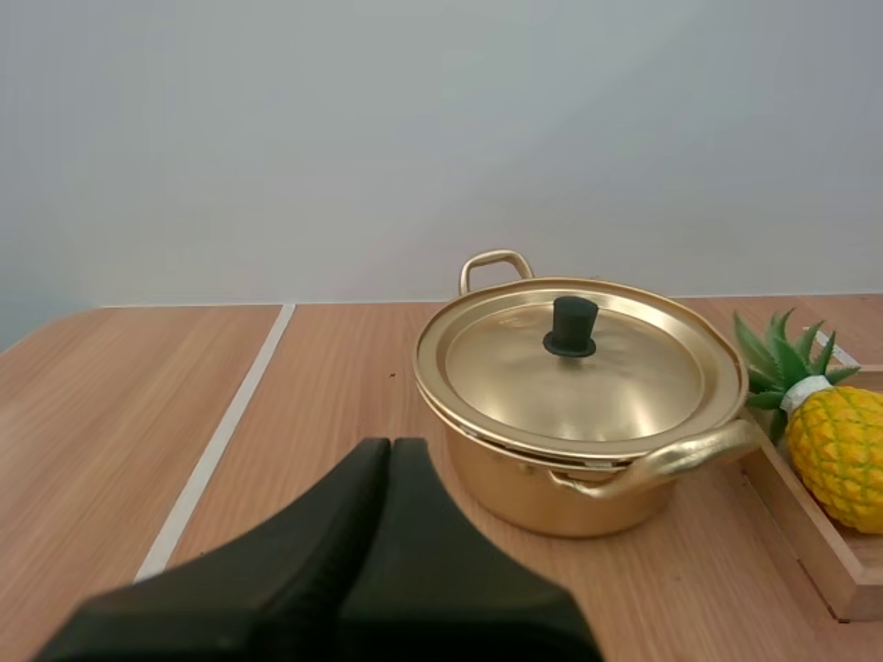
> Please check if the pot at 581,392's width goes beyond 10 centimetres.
Yes.
